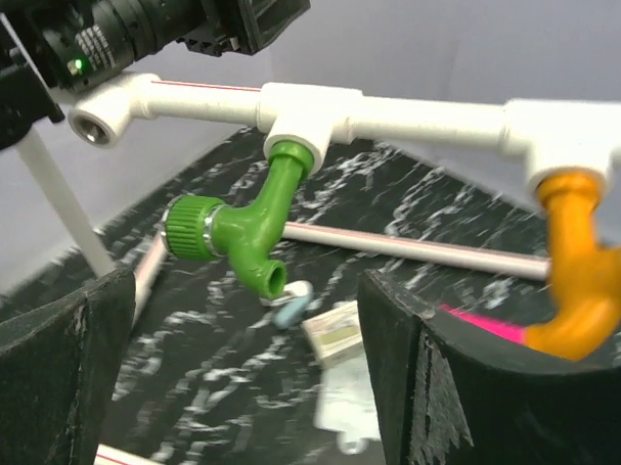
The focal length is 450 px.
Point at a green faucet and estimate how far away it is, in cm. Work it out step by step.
Pixel: (214, 230)
Opposite edges: (182, 197), (286, 221)
Size in pixels = √((286 - 182)² + (221 - 197)²) = 107 px
True size ≈ 6.2 cm
Distance = focal length × true size / size in pixels = 450 × 6.2 / 107 = 26.1 cm
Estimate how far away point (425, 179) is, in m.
0.764
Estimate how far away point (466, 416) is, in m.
0.071
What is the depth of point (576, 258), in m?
0.198
